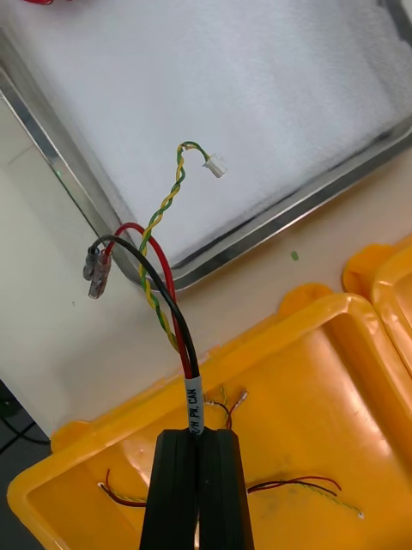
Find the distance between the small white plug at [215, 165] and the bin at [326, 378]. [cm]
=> Approximately 20.9 cm
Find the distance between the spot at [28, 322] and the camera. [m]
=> Approximately 0.300 m
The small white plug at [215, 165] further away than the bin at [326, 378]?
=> Nope
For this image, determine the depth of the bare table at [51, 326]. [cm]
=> Approximately 30.0 cm
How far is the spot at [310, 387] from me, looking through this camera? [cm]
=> Approximately 30.4 cm
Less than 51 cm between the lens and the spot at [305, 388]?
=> Yep
